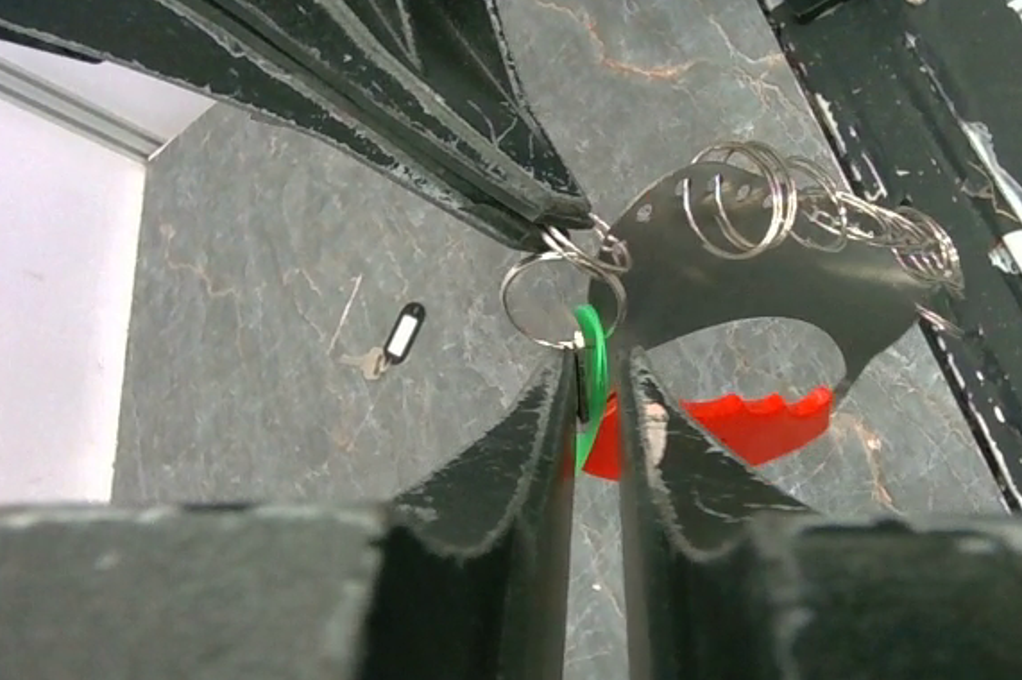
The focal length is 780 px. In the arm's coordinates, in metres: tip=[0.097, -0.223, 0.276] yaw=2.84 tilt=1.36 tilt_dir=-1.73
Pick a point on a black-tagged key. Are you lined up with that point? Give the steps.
Black-tagged key: pixel (403, 333)
Where the gripper would land if lowered vertically: (916, 511)
Gap right in the picture ≈ -0.338 m
Gap up in the picture ≈ 0.153 m
Picture right, in the arm's axes = (cos(yaw), sin(yaw)) = (cos(2.84), sin(2.84)) = (-0.955, 0.297)
Picture up, in the arm's axes = (-sin(yaw), cos(yaw)) = (-0.297, -0.955)
Move = gap right · picture right + gap up · picture up = -0.338 · (-0.955, 0.297) + 0.153 · (-0.297, -0.955) = (0.277, -0.247) m
Target = tip + move = (0.097, -0.223) + (0.277, -0.247) = (0.374, -0.470) m
Length of the move = √(0.277² + (-0.247)²) = 0.371 m
Lined up (within 0.02 m)? 0.371 ≥ 0.02, so no
